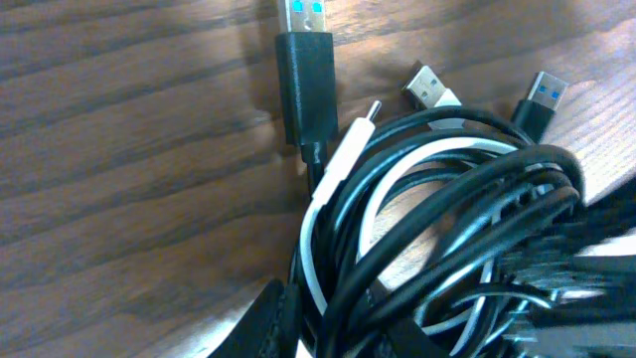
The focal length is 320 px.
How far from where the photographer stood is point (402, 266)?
0.387 feet

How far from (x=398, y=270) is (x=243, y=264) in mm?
56

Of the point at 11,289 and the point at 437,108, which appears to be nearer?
the point at 11,289

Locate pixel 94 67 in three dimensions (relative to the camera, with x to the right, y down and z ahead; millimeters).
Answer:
(-56, -28, 80)

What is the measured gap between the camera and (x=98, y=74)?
0.262 ft

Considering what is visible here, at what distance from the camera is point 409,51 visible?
11.3cm

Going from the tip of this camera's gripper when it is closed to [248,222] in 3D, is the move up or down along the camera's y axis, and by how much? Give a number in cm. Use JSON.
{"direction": "up", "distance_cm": 2.1}

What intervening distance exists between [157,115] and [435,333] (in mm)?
111

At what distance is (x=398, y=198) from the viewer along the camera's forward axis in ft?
0.369

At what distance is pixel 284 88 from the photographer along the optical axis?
0.291 ft

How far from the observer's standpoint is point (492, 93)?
0.129 meters

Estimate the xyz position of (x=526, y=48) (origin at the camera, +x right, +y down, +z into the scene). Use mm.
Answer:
(86, -55, 134)

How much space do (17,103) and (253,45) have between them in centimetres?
5.9

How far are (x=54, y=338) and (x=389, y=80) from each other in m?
0.121

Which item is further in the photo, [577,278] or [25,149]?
[577,278]

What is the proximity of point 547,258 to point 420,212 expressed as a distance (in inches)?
2.11

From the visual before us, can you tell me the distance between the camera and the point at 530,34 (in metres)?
0.134

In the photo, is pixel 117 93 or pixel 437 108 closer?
pixel 117 93

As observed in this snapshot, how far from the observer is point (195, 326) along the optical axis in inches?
3.68

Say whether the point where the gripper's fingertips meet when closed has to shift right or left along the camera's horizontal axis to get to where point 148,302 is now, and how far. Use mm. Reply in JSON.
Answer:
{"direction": "left", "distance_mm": 47}

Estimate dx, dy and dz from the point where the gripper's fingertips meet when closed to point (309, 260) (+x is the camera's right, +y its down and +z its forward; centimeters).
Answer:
(-0.2, -1.2, -0.7)

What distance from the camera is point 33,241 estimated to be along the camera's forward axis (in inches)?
3.07

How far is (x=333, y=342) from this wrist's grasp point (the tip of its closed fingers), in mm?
19

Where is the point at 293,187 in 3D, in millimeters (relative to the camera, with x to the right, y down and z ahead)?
(-9, 2, 101)
